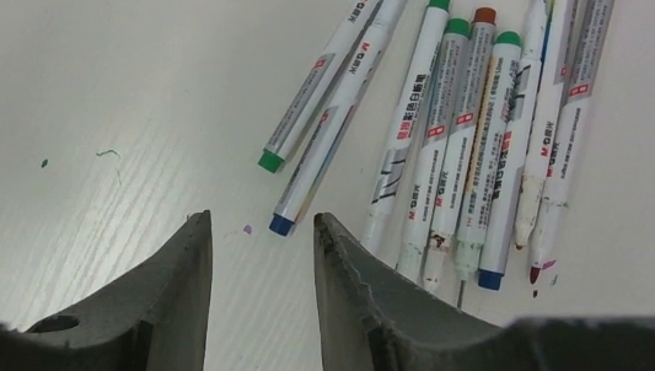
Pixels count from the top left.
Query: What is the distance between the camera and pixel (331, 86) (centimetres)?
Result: 23.9
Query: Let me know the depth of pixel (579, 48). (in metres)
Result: 0.238
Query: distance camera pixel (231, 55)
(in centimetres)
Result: 23.8
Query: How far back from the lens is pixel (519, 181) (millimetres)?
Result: 233
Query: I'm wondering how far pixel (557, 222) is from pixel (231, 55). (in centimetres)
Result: 15.8
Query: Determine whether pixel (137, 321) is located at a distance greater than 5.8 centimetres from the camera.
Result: yes
